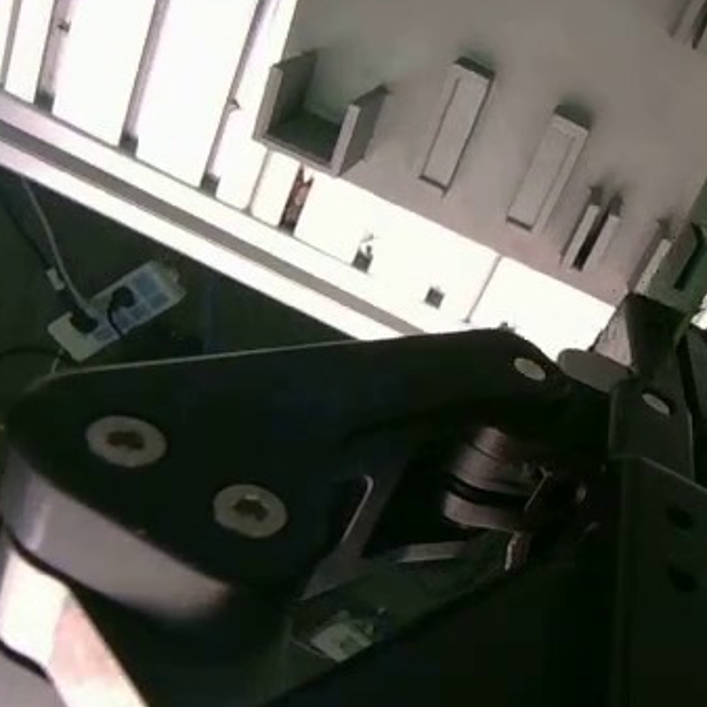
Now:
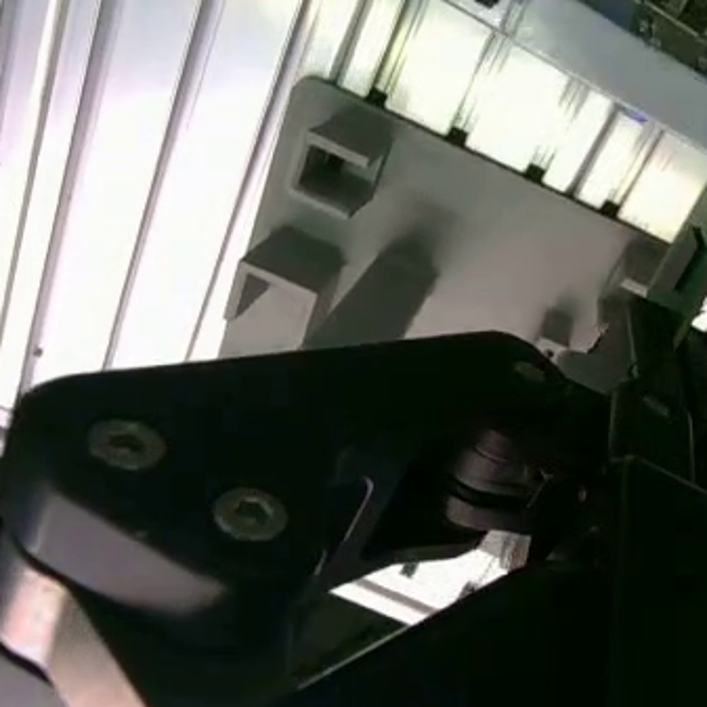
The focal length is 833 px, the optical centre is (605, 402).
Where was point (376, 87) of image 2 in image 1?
out of view
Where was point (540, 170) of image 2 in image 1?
out of view
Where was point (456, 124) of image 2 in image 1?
out of view
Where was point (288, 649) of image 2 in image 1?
on the gripper
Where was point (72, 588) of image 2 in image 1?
on the gripper
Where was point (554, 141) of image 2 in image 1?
out of view
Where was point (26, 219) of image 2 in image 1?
out of view
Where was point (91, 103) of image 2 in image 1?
out of view
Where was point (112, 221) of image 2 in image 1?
out of view
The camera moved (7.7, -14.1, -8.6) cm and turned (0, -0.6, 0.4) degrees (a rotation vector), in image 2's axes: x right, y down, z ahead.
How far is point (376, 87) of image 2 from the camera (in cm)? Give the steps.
Match in image 1: out of view, so can't triangulate
Depth by eye ≈ 37.6 cm
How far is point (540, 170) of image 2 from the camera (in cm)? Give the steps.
Match in image 1: out of view, so can't triangulate
Depth by eye ≈ 39.3 cm
